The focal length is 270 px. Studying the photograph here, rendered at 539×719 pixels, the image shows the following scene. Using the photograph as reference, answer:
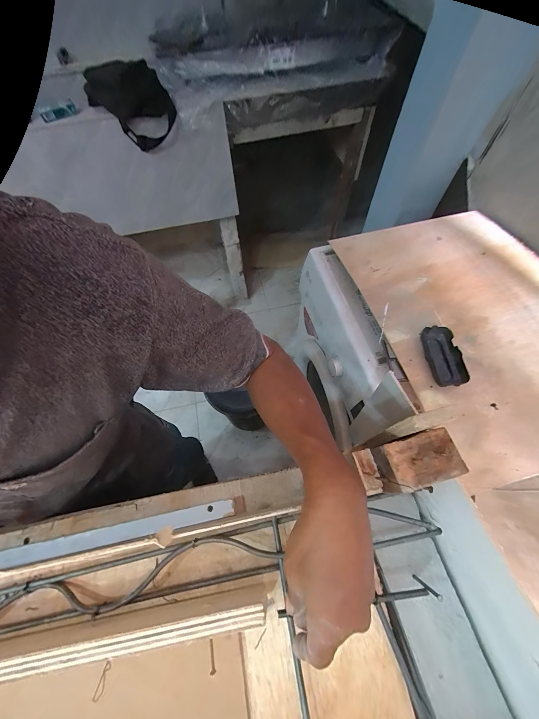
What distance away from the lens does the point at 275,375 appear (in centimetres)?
31.2

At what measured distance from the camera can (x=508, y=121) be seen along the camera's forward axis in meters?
0.574

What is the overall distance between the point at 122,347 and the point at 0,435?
0.098 metres

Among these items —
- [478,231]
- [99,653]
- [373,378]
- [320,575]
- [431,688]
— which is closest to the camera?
[320,575]

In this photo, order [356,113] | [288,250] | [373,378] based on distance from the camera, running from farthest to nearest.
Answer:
[288,250] → [356,113] → [373,378]

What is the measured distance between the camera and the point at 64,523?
1.152 feet

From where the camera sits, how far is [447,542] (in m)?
0.321

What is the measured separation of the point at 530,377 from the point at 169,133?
115.0cm

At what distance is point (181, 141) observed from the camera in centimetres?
85.0

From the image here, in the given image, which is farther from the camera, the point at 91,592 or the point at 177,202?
the point at 177,202

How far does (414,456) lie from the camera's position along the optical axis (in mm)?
238

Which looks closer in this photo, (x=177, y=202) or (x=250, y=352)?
(x=250, y=352)

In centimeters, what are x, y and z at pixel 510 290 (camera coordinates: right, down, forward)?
(49.4, -14.1, 54.5)

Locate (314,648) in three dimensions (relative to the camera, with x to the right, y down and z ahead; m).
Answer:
(0.032, 0.206, 0.190)

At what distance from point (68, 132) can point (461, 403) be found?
1.257 meters

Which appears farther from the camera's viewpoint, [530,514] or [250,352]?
[530,514]

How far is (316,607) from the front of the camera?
18.5 cm

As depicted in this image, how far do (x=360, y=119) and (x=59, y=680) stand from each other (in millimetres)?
1466

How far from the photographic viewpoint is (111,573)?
321 mm

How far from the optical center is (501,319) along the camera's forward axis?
509mm

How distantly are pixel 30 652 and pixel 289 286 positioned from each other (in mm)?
1610

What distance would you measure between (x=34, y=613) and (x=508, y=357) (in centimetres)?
78.7

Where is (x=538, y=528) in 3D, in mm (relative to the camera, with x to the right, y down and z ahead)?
(712, 447, 703)
